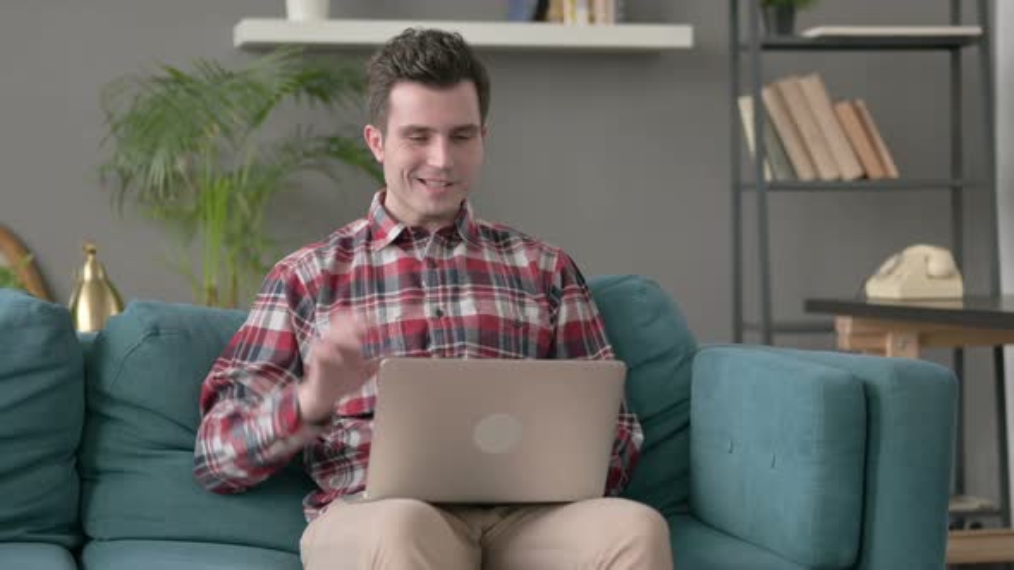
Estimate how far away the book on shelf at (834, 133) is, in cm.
402.7
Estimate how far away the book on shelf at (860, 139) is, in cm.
405.5
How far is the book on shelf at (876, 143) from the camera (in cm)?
406.2
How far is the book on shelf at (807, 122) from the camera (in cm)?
403.1
